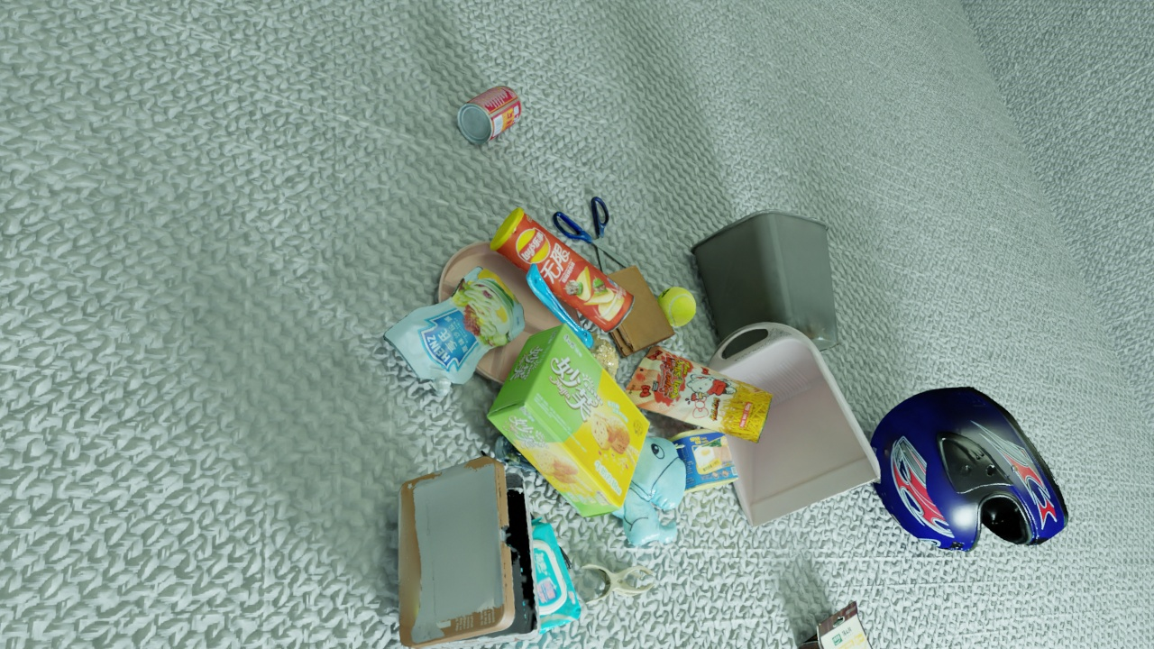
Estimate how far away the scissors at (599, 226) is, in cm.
134.9
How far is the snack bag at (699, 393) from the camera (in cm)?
124.6
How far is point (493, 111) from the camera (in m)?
1.254
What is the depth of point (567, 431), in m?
1.052
